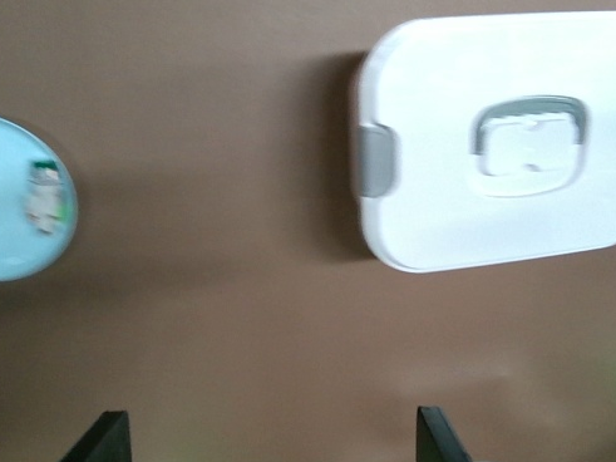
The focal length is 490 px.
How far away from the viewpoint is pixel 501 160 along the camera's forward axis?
476 mm

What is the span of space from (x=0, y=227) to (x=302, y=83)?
1.249 feet

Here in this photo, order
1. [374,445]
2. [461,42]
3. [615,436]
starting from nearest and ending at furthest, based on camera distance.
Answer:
[461,42] → [374,445] → [615,436]

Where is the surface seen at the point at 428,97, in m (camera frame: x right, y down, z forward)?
(0.110, -0.122, 0.444)

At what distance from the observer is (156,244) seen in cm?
58.8

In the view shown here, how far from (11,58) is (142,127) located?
0.143m

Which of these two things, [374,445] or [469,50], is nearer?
[469,50]

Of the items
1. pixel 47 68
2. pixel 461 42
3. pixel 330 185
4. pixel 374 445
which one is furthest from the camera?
pixel 374 445

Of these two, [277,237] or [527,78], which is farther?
[277,237]

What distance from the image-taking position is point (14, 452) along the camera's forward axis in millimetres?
635

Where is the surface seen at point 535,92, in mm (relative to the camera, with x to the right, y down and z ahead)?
(216, -132, 462)

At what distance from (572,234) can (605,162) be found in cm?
8.0

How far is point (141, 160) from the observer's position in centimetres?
55.6

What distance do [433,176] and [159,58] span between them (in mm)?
318

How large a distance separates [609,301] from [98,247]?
745 millimetres

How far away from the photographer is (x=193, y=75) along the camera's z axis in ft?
1.771

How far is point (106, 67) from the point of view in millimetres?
520

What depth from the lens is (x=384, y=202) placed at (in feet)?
1.529

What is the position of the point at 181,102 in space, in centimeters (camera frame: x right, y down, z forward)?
(-14.2, -14.4, 54.6)

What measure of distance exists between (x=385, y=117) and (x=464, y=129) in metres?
0.080

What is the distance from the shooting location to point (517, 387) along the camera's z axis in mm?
766

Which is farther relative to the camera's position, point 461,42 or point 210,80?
point 210,80

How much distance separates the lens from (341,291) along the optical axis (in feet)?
2.155
